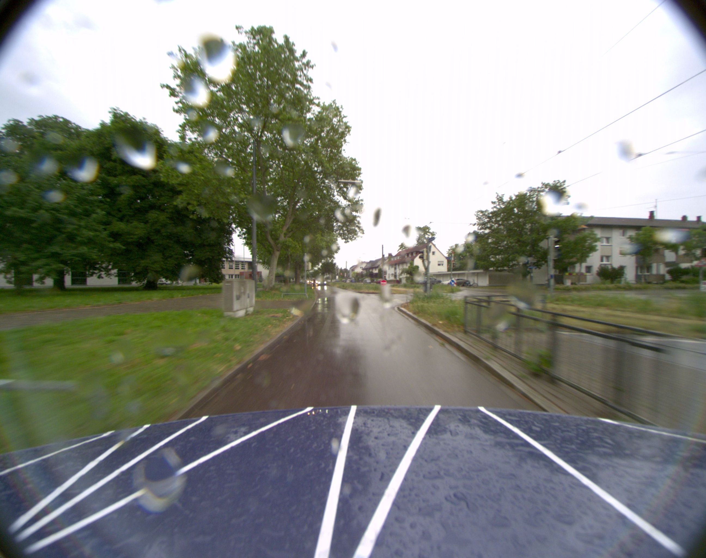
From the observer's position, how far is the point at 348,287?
1407 inches

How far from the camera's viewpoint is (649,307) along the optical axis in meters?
10.2

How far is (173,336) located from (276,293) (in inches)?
581

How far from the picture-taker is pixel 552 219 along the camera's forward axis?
29.3 meters

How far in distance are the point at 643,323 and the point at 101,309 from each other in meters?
19.8

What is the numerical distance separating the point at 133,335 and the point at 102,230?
14.4 meters

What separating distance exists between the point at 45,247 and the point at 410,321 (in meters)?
18.3

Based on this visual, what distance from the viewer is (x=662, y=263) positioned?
38.6 metres

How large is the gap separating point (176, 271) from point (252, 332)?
1889 cm

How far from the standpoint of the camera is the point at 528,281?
37.9 m

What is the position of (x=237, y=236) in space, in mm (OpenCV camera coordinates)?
(-10288, -3957, 21890)

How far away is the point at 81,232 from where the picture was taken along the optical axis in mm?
13412

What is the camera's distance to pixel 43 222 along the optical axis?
466 inches

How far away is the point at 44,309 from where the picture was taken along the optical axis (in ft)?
29.1

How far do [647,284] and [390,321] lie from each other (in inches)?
1616

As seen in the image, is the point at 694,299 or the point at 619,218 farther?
the point at 619,218

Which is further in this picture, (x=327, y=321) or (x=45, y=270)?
(x=45, y=270)

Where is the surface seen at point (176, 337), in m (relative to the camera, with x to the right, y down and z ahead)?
(-4.21, 1.33, 5.89)

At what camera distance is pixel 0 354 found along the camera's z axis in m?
4.35

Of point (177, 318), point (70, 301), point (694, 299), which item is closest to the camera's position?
point (177, 318)

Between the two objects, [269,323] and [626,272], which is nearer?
[269,323]

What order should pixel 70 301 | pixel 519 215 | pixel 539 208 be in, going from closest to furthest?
pixel 70 301
pixel 539 208
pixel 519 215

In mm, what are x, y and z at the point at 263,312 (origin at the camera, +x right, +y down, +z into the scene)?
(-3952, 1363, 10821)
